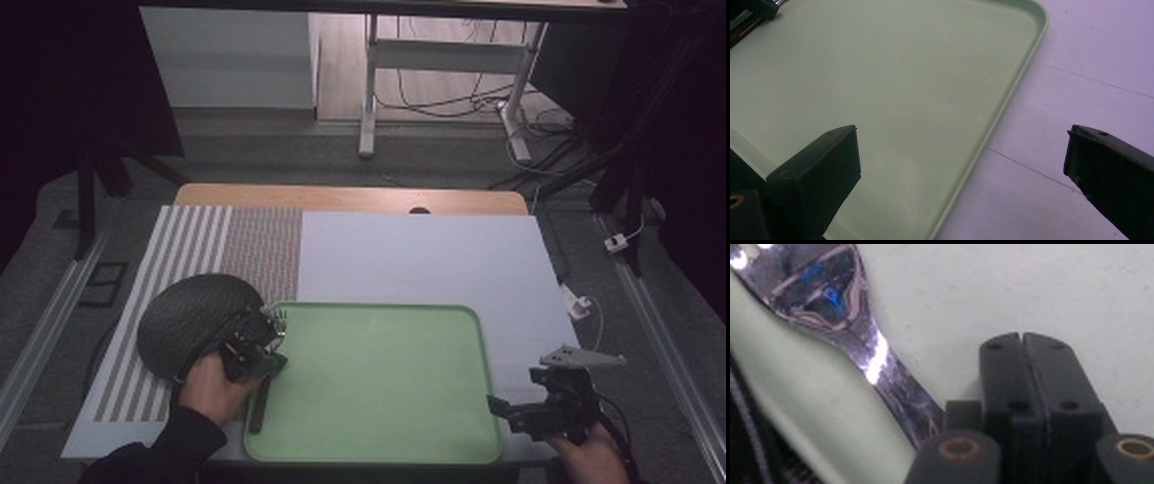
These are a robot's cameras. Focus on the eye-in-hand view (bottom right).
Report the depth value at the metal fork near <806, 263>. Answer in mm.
111
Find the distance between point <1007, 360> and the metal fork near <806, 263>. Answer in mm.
49
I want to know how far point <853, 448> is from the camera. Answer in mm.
105
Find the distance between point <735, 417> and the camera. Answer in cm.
8.9
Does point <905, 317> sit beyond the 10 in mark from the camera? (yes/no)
No
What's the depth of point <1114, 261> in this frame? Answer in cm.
11.5
